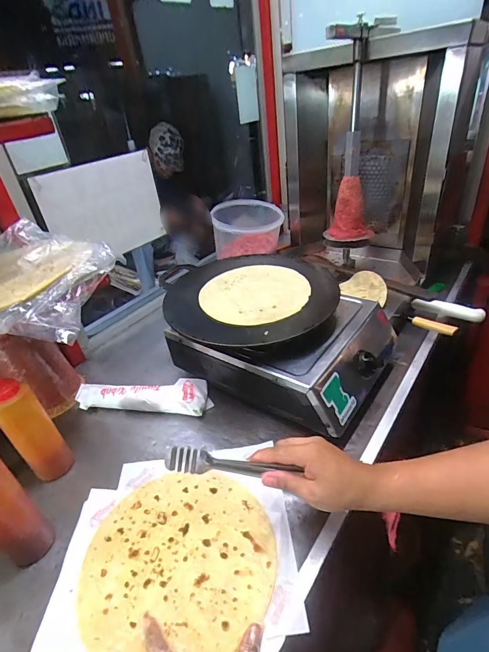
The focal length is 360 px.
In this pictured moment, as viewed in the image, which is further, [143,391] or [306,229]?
[306,229]

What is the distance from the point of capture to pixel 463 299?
1052mm

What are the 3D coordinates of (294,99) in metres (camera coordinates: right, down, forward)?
(0.134, -0.603, 0.949)

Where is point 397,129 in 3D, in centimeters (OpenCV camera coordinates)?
(35.6, -45.6, 82.9)

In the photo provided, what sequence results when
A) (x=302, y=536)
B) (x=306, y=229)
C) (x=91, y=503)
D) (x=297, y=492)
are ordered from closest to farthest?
1. (x=297, y=492)
2. (x=302, y=536)
3. (x=91, y=503)
4. (x=306, y=229)

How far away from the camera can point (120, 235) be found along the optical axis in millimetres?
894

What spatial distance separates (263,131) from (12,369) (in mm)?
1037

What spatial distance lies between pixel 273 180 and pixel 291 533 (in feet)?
3.52

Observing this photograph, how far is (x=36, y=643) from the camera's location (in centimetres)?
40.6

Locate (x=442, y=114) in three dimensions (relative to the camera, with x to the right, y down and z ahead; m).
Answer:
(0.465, -0.497, 0.837)

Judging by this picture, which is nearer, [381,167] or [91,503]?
[91,503]

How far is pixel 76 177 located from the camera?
758 millimetres

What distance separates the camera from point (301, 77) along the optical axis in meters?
0.88

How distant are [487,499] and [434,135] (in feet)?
2.77

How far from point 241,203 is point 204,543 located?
91.0 centimetres

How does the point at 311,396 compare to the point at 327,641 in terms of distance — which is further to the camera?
the point at 327,641

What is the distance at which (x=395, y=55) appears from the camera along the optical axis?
0.76 metres

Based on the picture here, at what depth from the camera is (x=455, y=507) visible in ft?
1.30

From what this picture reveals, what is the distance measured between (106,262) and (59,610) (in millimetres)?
471

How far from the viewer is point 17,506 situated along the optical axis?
45.5cm

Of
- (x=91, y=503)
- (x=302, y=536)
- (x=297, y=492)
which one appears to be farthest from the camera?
(x=91, y=503)

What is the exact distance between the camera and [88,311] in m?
2.44

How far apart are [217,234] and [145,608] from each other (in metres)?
0.88
